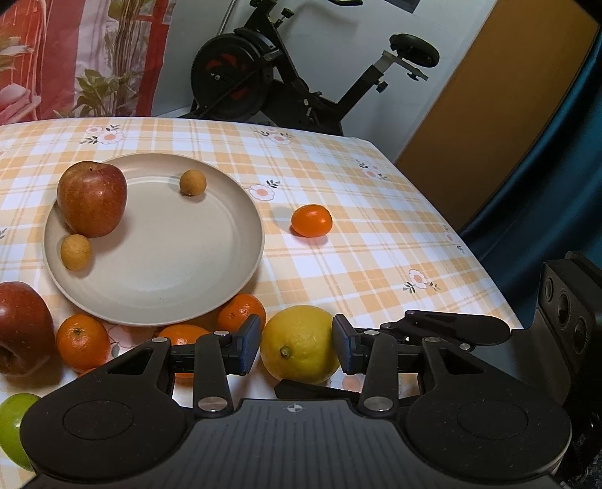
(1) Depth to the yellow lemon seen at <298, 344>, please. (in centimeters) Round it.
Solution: Around 14 cm
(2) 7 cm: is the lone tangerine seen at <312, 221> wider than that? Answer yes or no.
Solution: No
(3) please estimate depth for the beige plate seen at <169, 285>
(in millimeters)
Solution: Around 203 mm
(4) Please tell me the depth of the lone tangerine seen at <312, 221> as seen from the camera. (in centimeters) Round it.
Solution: Around 29 cm
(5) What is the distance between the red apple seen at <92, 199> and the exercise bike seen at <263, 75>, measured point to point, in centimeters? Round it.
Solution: Around 117 cm
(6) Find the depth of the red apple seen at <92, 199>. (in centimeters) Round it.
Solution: Around 16 cm
